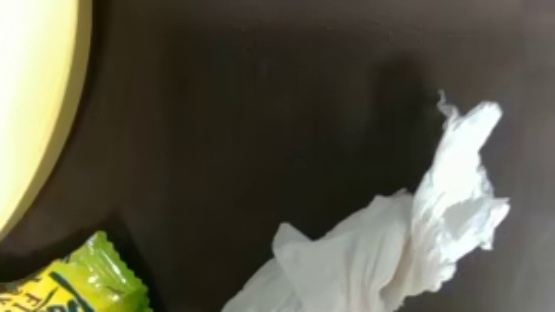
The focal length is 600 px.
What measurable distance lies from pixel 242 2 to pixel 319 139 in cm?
4.3

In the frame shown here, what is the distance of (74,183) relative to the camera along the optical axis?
17.7 cm

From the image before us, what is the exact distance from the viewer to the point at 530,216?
0.143 metres

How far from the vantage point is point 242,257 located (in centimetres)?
16.3

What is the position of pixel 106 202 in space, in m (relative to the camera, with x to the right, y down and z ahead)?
(-0.048, 0.013, 0.174)

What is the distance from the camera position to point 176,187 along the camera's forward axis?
16.9cm

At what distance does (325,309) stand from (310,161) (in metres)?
0.054

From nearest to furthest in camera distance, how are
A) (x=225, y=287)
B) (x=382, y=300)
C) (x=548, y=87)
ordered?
1. (x=382, y=300)
2. (x=548, y=87)
3. (x=225, y=287)

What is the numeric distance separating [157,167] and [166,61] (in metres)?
0.029

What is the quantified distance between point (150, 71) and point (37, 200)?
0.050 meters

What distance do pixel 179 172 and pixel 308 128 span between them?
0.125 ft

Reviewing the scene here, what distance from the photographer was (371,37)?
0.510 feet

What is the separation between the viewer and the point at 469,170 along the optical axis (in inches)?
4.65

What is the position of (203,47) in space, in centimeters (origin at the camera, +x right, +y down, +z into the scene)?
(-2.0, -3.0, 16.8)

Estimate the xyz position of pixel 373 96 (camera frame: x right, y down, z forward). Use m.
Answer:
(0.025, -0.015, 0.155)

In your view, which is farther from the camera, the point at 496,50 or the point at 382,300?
the point at 496,50

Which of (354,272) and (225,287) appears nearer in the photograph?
(354,272)

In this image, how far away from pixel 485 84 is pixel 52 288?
0.419 feet

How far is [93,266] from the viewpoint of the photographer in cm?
16.5

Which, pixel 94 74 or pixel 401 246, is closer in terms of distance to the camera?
pixel 401 246

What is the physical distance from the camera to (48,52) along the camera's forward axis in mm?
174

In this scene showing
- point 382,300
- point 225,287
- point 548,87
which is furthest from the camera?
point 225,287

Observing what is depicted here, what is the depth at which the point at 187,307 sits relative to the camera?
0.167 metres
